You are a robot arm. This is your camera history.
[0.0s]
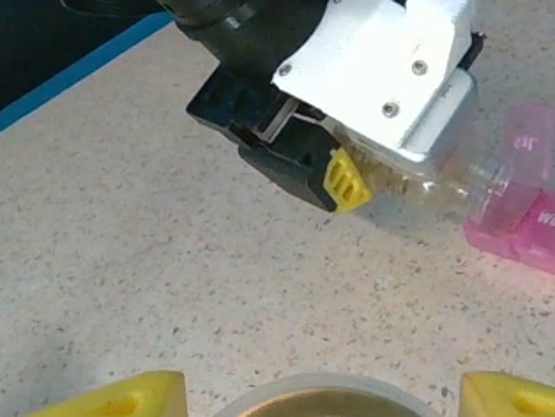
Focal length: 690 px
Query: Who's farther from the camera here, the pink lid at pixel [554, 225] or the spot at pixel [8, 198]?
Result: the spot at pixel [8, 198]
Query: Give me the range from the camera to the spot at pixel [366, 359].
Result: 32.8 cm
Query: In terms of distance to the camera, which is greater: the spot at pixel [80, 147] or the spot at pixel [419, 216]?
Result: the spot at pixel [80, 147]
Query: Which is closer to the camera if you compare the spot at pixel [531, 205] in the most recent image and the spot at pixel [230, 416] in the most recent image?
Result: the spot at pixel [230, 416] in the most recent image
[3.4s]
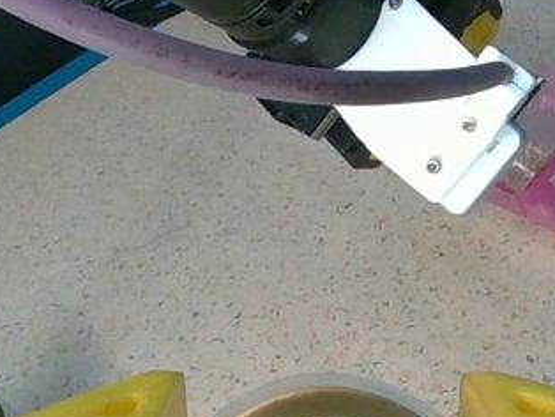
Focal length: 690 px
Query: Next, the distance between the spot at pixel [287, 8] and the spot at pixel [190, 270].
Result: 20.9 cm
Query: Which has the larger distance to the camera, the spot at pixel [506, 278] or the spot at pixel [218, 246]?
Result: the spot at pixel [218, 246]
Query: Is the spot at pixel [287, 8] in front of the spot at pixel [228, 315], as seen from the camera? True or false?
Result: true
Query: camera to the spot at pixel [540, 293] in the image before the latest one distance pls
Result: 31.9 cm
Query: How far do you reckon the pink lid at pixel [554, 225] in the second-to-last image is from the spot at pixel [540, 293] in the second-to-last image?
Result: 3.3 cm
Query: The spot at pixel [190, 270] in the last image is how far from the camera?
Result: 41.4 cm
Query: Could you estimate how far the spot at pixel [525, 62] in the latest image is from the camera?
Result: 43.6 cm
